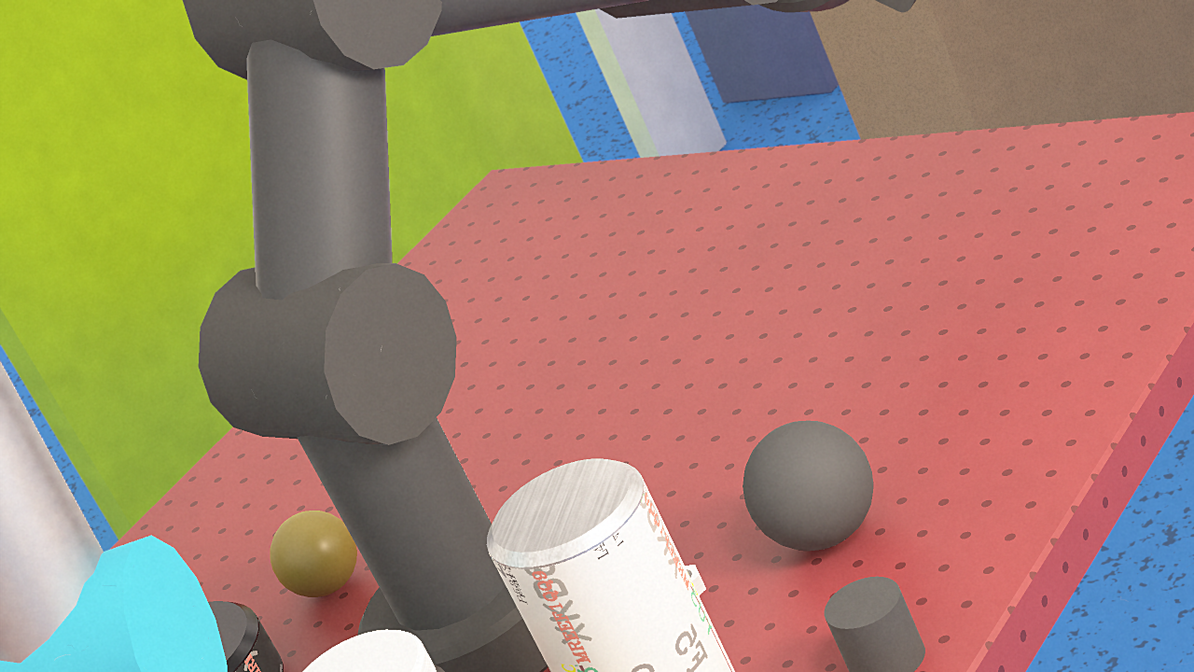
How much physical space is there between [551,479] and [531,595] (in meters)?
0.053

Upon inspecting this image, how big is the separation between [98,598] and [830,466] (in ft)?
1.057

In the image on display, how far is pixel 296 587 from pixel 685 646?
304 mm

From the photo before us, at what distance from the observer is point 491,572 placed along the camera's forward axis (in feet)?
3.531

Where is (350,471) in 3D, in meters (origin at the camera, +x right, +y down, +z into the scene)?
(-0.105, 0.058, 1.037)

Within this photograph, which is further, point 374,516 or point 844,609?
point 374,516

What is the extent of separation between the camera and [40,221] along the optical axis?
2469 mm

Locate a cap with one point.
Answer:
[874, 627]

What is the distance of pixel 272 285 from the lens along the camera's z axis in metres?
1.019

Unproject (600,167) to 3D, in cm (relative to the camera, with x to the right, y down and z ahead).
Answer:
(0.2, -10.5, 152.8)

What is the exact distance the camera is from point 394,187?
2.857 metres

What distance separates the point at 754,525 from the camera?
111.1cm

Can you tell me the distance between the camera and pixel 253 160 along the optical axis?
1.029m

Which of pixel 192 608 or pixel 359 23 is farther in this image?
pixel 359 23

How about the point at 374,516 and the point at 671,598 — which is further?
the point at 374,516

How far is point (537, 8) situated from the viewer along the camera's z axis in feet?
3.482

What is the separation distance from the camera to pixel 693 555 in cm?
110.9

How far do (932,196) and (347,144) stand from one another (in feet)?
1.359
